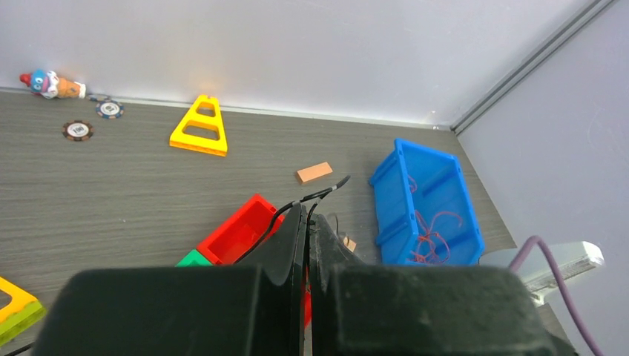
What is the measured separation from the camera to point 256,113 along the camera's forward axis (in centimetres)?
66.5

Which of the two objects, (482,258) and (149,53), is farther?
(482,258)

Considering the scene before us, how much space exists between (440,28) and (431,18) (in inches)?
1.51

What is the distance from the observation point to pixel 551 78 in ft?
2.448

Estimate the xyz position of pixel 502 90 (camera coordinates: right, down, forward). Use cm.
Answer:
(49.2, -23.0, 83.2)

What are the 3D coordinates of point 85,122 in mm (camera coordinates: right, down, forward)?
(-368, -91, 510)

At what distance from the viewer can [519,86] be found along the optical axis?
81.1 centimetres

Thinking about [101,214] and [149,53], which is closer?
[101,214]

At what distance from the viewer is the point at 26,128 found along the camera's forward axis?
469mm

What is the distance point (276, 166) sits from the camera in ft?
2.008

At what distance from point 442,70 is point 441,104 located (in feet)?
0.450

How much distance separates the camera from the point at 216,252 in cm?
46.7

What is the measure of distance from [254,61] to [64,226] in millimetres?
391

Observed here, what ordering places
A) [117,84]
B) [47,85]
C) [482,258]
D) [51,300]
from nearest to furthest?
[51,300] → [47,85] → [117,84] → [482,258]

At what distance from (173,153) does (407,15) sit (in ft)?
1.589

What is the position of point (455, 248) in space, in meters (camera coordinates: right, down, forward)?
(0.264, 0.131, 0.597)

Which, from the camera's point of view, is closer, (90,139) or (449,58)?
(90,139)

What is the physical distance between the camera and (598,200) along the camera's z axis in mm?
673

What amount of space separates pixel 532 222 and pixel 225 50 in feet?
2.634

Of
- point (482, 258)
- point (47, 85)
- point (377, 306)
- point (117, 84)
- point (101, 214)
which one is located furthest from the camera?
point (482, 258)

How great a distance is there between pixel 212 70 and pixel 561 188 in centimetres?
79.9

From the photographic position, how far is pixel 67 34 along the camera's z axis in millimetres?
460

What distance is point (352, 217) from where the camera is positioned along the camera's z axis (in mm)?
618
